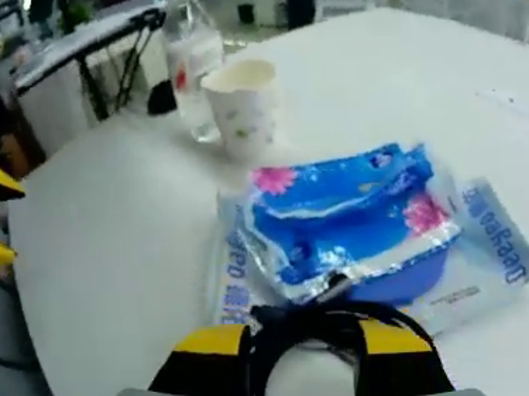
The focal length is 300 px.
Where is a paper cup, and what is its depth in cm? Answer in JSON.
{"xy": [239, 90], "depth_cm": 22.1}
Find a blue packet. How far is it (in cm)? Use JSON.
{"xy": [301, 193], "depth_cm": 21.4}
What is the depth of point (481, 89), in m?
0.37
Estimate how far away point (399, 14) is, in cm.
79.3
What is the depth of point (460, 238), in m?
0.18
